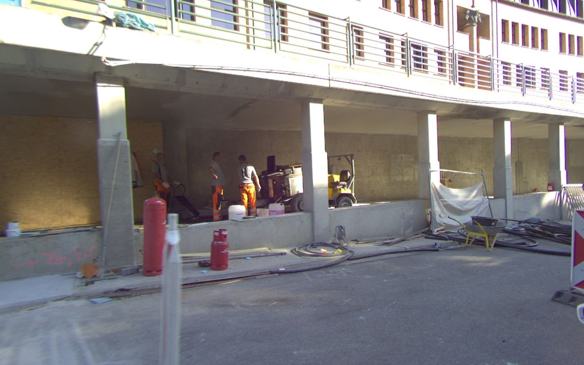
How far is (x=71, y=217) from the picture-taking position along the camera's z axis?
811 centimetres

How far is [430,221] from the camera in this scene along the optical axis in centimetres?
873

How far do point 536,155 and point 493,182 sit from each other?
45.7ft

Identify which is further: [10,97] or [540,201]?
[540,201]

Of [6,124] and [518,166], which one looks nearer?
[6,124]

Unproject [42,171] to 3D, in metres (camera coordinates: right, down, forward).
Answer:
(-6.28, -0.27, 7.80)

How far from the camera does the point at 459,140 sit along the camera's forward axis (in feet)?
58.0

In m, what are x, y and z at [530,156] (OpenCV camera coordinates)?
(16.30, -1.74, 21.18)

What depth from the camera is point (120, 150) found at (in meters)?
5.10

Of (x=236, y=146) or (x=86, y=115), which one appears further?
(x=236, y=146)

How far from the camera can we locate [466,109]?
992cm

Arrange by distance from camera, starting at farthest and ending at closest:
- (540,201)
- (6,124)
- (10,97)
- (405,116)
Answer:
(540,201) > (405,116) > (6,124) > (10,97)

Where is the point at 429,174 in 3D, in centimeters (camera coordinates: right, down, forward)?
(403, -23, 910)

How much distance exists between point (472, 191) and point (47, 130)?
12528mm

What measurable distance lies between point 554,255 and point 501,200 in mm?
5109

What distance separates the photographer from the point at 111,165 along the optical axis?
498cm

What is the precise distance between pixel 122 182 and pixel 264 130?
280 inches

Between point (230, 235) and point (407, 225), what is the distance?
16.9 ft

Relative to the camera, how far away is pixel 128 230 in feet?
16.8

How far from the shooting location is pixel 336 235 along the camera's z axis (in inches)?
282

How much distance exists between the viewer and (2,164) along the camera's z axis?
24.3ft

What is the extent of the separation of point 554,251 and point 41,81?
10.9 meters

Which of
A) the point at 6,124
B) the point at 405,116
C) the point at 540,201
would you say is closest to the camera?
the point at 6,124
